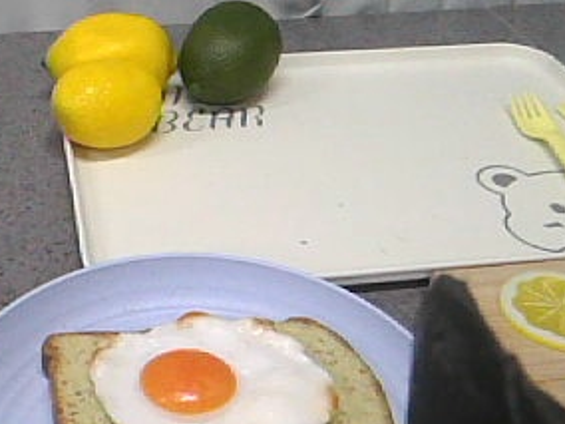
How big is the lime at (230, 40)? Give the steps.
Real span: about 7.2 cm
Edge pixels: (230, 0), (230, 104)
Span in the image = 104 - 0 = 104 px
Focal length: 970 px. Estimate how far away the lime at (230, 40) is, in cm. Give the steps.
Distance from the camera = focal length * real span / span in the image = 970 * 7.2 / 104 = 67.2 cm
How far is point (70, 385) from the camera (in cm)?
42.7
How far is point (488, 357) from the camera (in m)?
0.10
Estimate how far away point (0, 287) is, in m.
0.52
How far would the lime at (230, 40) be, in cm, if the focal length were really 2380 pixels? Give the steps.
Distance from the camera = focal length * real span / span in the image = 2380 * 7.2 / 104 = 164.8 cm
